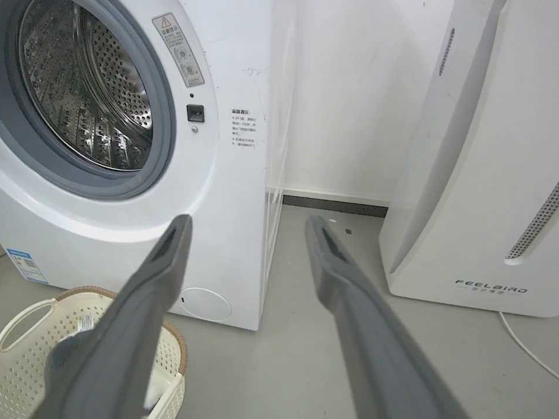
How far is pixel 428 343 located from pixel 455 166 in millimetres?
386

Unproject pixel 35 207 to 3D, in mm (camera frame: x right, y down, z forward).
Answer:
(-471, -4, 491)

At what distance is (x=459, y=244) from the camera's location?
0.60 meters

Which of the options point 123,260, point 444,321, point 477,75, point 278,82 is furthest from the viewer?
point 444,321

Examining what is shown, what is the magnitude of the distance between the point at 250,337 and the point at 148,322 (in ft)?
2.02

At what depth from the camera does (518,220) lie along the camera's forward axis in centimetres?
54.3

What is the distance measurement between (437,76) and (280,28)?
0.38 meters

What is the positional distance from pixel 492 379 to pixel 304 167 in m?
0.67

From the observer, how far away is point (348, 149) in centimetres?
88.1

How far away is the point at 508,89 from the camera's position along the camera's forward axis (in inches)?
16.85

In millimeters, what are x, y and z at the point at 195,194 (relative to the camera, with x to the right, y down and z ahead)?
(-131, -25, 435)

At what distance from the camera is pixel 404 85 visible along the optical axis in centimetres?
76.4

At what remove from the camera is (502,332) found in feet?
2.25

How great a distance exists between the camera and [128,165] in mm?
546

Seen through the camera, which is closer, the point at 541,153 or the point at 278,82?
the point at 278,82

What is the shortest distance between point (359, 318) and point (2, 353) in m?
0.61

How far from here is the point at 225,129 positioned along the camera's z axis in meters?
0.35

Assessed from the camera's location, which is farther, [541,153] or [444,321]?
[444,321]

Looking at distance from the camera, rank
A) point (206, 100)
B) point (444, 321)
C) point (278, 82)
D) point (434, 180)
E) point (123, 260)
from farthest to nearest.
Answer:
point (444, 321)
point (434, 180)
point (123, 260)
point (278, 82)
point (206, 100)

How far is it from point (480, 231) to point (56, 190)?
79.0 cm

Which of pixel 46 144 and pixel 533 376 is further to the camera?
pixel 533 376

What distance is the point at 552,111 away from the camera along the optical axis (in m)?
0.43

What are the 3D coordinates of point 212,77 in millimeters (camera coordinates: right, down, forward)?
(-77, -150, 316)
